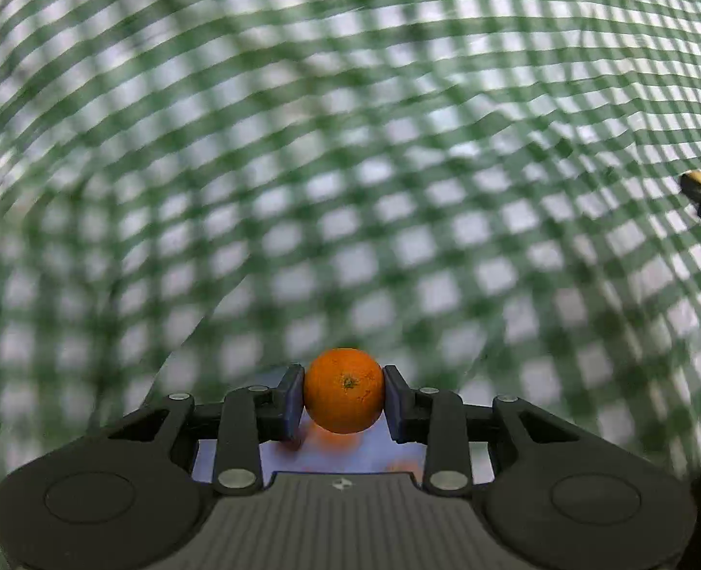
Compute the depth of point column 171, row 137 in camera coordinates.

38.4 cm

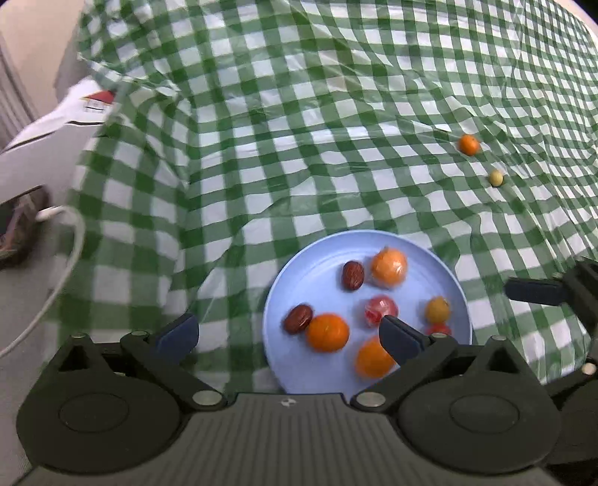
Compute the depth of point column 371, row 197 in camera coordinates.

35.0 cm

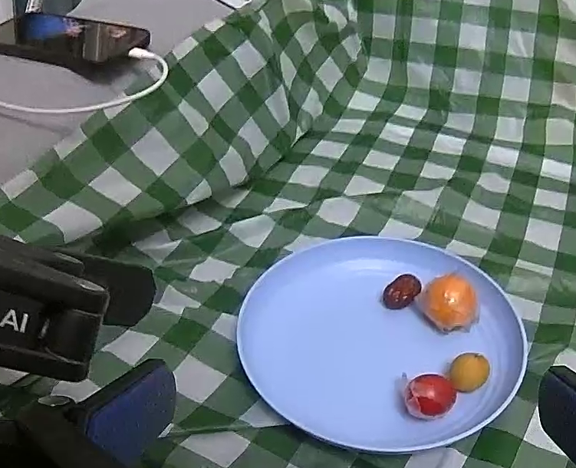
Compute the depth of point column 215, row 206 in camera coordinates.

52.0 cm

